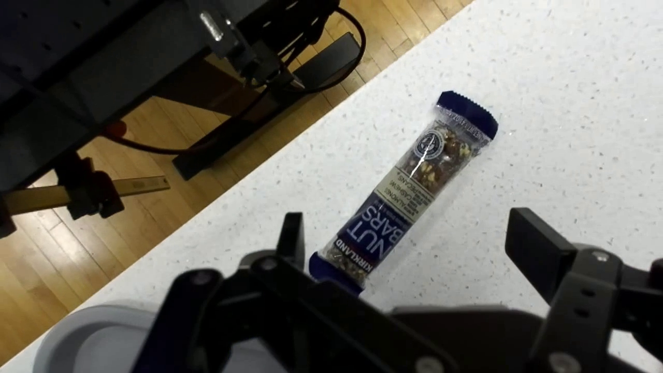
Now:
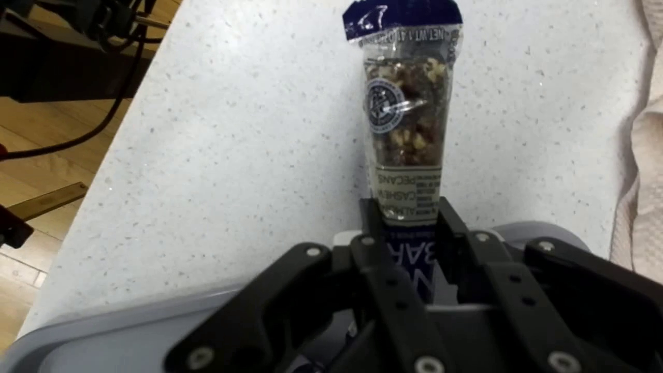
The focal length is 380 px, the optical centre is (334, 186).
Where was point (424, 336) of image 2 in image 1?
on the gripper
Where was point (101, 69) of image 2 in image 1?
[218, 89]
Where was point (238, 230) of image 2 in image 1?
hidden
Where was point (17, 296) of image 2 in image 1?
[32, 235]
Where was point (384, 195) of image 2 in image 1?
moved
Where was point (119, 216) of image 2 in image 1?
[218, 240]
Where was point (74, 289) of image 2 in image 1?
[151, 283]
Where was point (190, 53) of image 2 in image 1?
[335, 141]
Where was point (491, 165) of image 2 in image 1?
hidden
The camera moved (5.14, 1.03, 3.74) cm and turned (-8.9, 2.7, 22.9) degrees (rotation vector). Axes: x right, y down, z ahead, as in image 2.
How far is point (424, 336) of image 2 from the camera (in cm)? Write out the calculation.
Same point in image 1: it moves with the camera, so can't triangulate
Depth by eye ~ 7.8 cm
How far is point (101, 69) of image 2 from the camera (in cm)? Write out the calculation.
Same point in image 1: (218, 89)
Lens distortion: small
With the camera's turn undone = (218, 89) rotated by (8.9, -2.7, -22.9) degrees = (150, 83)
Shift in x = 150 - 101 = 49 px
Pixels from centre = 150 - 334 = -184 px
Depth = (focal length * move right - pixels from centre * move ahead) / shift = (380 * 5.14 - (-184) * 3.74) / 49 = (1953.2 - (-688.16)) / 49 = 2641.36 / 49 = 53.9 cm
